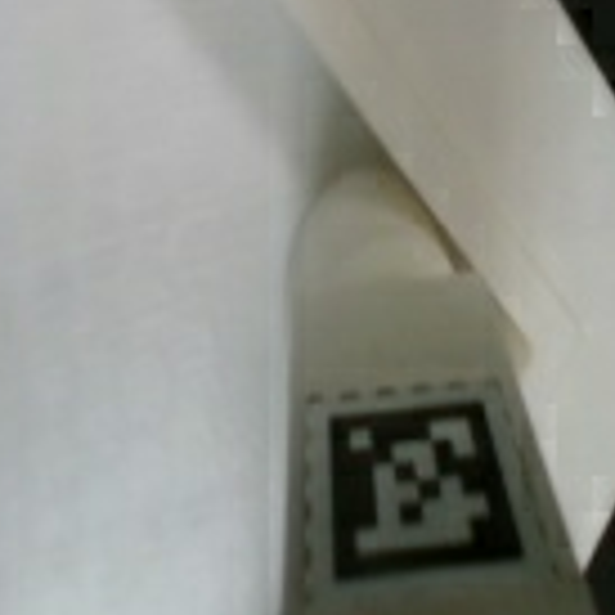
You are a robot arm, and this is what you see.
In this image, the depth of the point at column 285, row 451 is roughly 15 cm.
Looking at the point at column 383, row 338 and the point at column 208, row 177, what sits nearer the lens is the point at column 383, row 338.
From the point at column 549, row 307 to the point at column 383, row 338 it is 4 cm.
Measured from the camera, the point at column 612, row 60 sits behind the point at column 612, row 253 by 2 cm.
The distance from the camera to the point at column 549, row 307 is 12 cm.
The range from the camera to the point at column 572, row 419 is 13 cm.
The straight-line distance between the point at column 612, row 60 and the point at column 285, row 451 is 8 cm.
